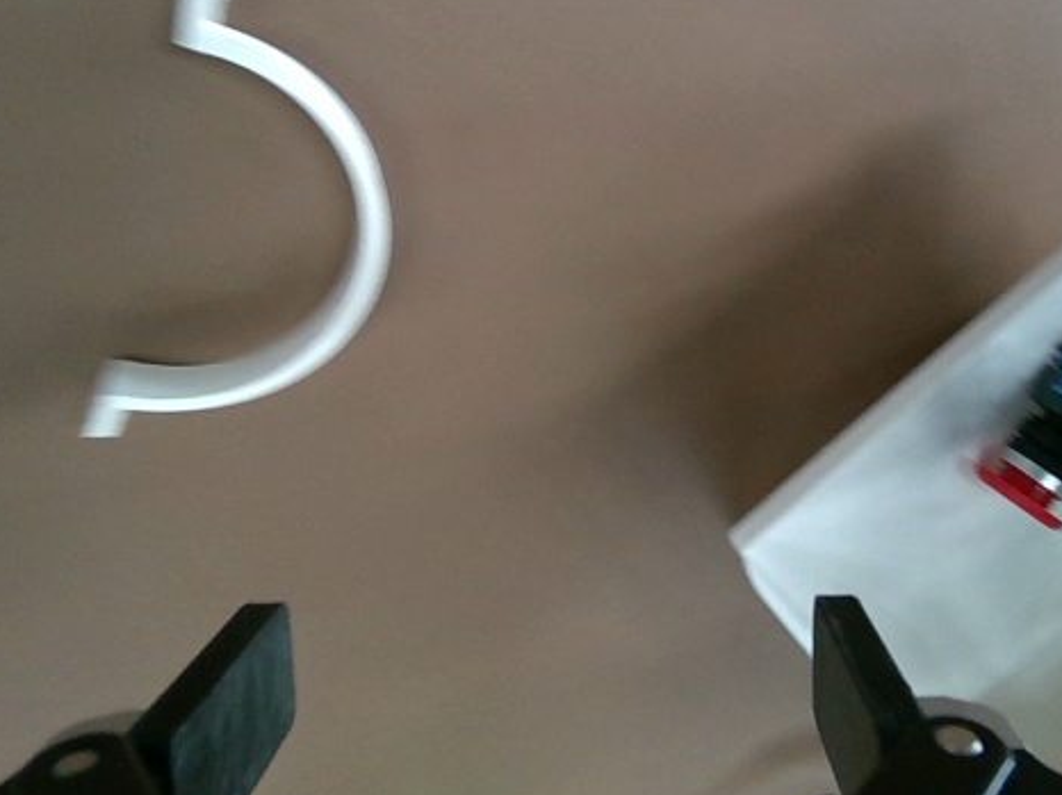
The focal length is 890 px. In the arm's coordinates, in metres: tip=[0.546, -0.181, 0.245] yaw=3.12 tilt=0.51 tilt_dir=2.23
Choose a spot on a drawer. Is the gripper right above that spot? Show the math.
Drawer: pixel (901, 502)
Spot straight below the gripper: (390, 179)
Gap right in the picture ≈ 0.170 m
Gap up in the picture ≈ -0.113 m
Picture right, in the arm's axes = (cos(yaw), sin(yaw)) = (cos(3.12), sin(3.12)) = (-1.000, 0.022)
Picture up, in the arm's axes = (-sin(yaw), cos(yaw)) = (-0.022, -1.000)
Move = gap right × picture right + gap up × picture up = 0.170 × (-1.000, 0.022) + (-0.113) × (-0.022, -1.000) = (-0.168, 0.117) m
New position = tip + move = (0.546, -0.181) + (-0.168, 0.117) = (0.378, -0.064) m
Length of the move = √((-0.168)² + 0.117²) = 0.205 m
Lined up (within 0.02 m)? 0.205 ≥ 0.02, so no
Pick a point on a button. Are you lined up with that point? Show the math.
Button: pixel (1049, 436)
Spot straight below the gripper: (390, 179)
Gap right in the picture ≈ 0.221 m
Gap up in the picture ≈ -0.081 m
Picture right, in the arm's axes = (cos(yaw), sin(yaw)) = (cos(3.12), sin(3.12)) = (-1.000, 0.022)
Picture up, in the arm's axes = (-sin(yaw), cos(yaw)) = (-0.022, -1.000)
Move = gap right × picture right + gap up × picture up = 0.221 × (-1.000, 0.022) + (-0.081) × (-0.022, -1.000) = (-0.219, 0.086) m
New position = tip + move = (0.546, -0.181) + (-0.219, 0.086) = (0.327, -0.095) m
Length of the move = √((-0.219)² + 0.086²) = 0.235 m
Lined up (within 0.02 m)? 0.235 ≥ 0.02, so no
